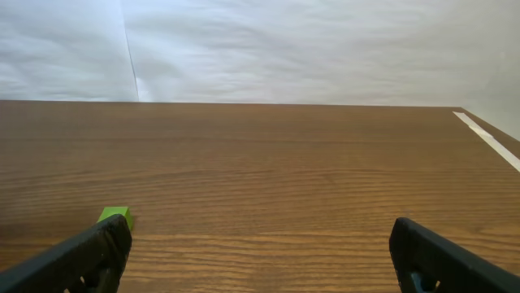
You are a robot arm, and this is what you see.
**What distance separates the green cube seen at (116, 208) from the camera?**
approximately 30.4 centimeters

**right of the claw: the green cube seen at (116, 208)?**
nope

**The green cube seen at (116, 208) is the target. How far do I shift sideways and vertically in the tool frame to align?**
16.7 centimeters left, then 13.1 centimeters down

